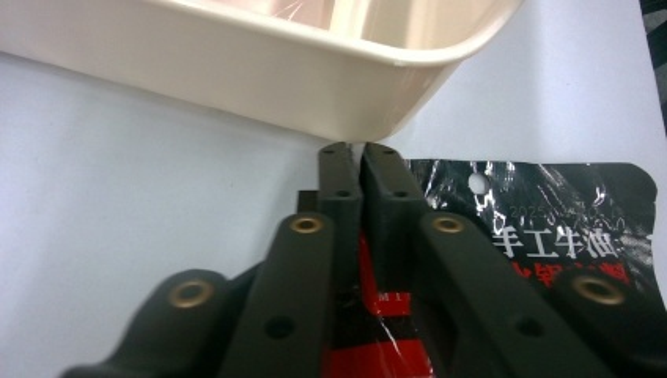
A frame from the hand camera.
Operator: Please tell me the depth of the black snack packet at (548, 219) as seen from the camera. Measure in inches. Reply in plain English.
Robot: In camera coordinates, the black snack packet at (548, 219) has a depth of 4.5 in.
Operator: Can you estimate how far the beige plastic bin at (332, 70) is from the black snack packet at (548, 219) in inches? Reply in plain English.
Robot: From the black snack packet at (548, 219) to the beige plastic bin at (332, 70) it is 3.6 in.
